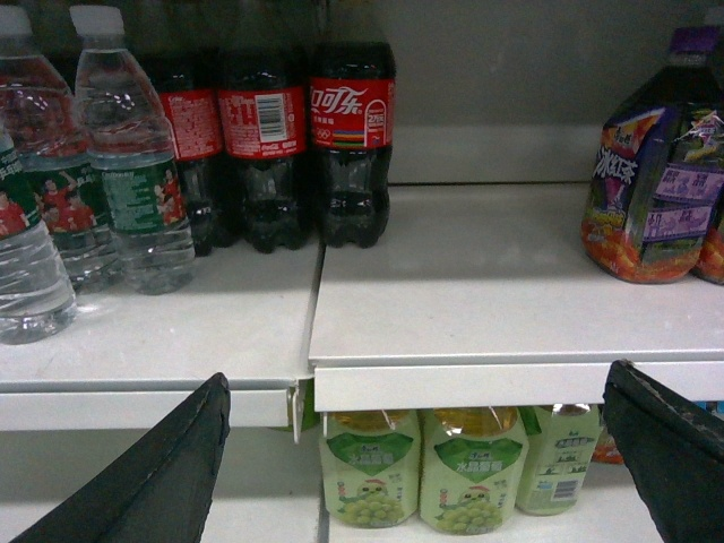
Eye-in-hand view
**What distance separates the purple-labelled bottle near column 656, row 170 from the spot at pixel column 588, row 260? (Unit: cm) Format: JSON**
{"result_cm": 10.5}

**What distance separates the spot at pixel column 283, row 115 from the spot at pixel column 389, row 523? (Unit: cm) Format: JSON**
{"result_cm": 41.1}

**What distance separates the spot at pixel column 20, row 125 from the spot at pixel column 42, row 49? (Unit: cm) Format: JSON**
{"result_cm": 6.0}

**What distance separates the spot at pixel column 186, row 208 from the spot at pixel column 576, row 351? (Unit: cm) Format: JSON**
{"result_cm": 36.2}

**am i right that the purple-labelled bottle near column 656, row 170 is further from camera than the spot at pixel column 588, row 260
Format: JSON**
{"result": false}

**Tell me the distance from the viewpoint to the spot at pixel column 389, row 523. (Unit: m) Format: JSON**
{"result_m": 0.458}

